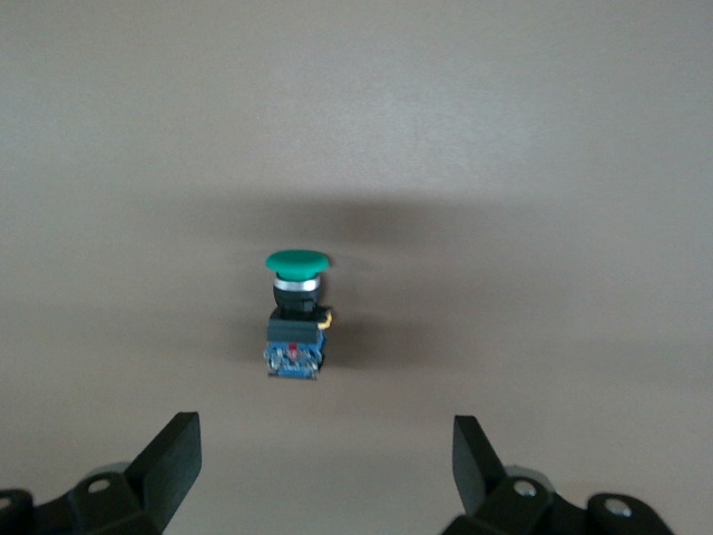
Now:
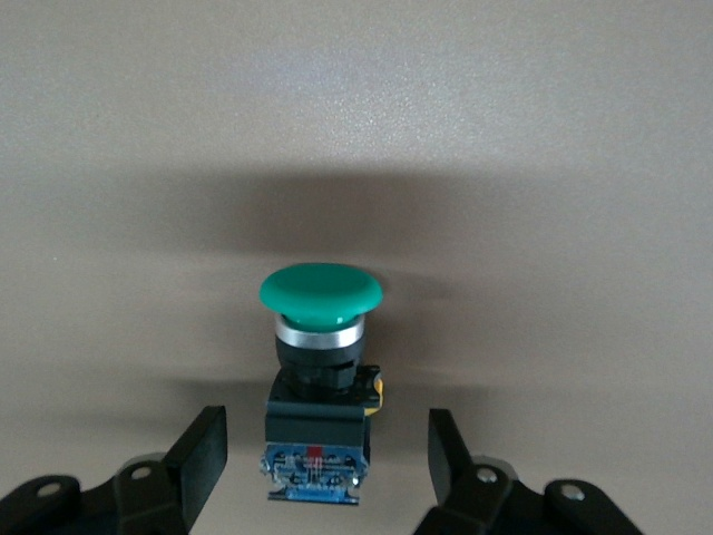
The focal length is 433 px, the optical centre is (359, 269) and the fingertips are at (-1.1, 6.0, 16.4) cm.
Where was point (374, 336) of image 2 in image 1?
[329, 289]
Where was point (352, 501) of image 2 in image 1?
[313, 377]
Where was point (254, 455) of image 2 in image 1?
[259, 354]
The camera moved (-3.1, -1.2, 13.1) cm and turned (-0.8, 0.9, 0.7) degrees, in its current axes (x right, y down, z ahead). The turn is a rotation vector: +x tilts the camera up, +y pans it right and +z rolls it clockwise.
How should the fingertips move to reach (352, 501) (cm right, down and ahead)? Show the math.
Match in image 1: (313, 377)
Lens distortion: small
With the camera's turn undone = (313, 377) rotated by (0.8, -0.9, -0.7) degrees = (308, 371)
Shift in y = 371 - 501 = -130 px
Pixels from centre = 371 - 269 = 102 px
Depth = (focal length · move down - pixels from centre · move ahead) / shift = (433 · (-1.2) - 102 · 13.1) / (-130) = (-519.6 - 1336.2) / (-130) = -1855.8 / (-130) = 14.3 cm
Right of the camera = (x - centre x) · depth / focal length = (352 - 359) · 14.3 / 433 = -0.2 cm
Down from the camera = (y - centre y) · depth / focal length = (501 - 269) · 14.3 / 433 = 7.7 cm
Offset = (right, down, depth) - fingertips = (-0.2, 7.7, 14.3) - (-1.1, 6.0, 16.4) = (0.9, 1.7, -2.1) cm
Would the fingertips close on that exact spot? maybe
